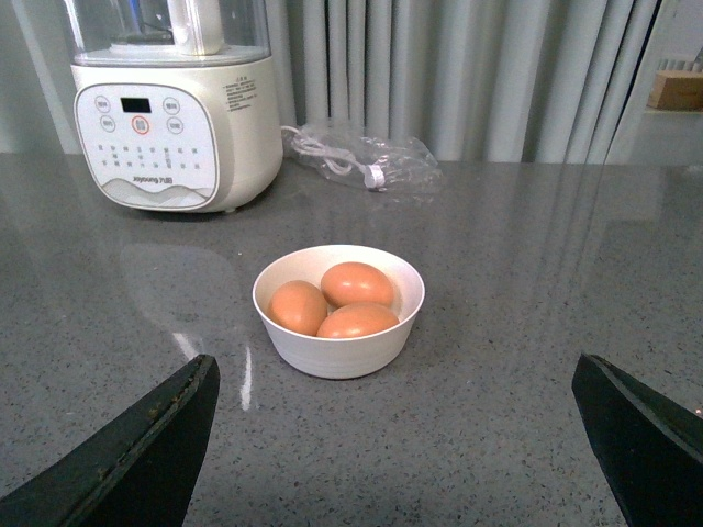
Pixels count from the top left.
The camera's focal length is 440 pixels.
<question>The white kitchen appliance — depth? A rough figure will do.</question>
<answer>17 in</answer>
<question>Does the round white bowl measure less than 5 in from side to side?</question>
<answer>yes</answer>
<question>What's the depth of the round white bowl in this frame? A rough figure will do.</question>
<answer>11 in</answer>
